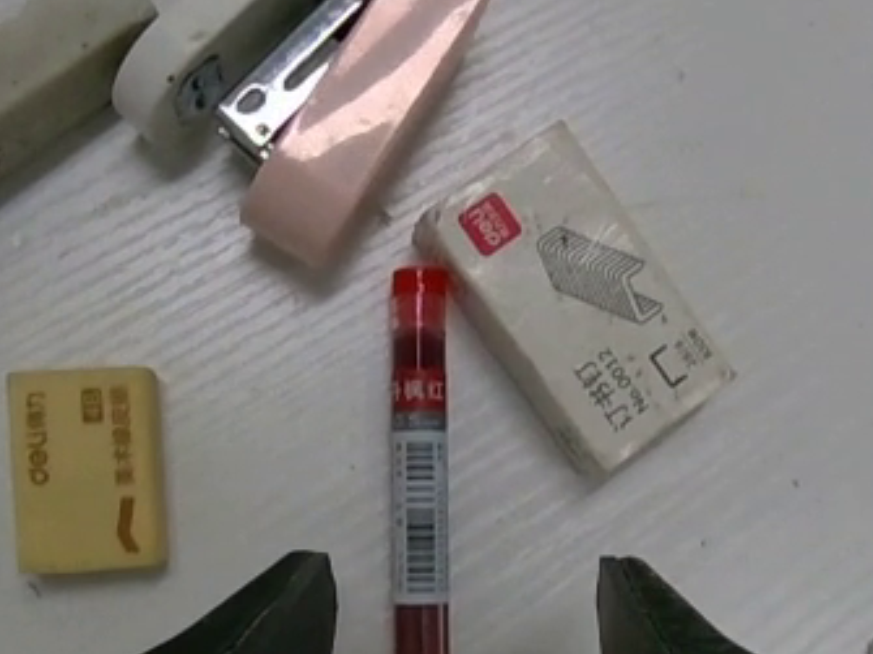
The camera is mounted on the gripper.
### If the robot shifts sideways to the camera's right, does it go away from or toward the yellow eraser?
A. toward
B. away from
B. away from

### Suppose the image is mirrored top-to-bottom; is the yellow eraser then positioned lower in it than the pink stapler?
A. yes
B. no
B. no

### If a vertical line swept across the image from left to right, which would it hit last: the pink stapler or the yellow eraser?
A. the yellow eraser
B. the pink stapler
B. the pink stapler

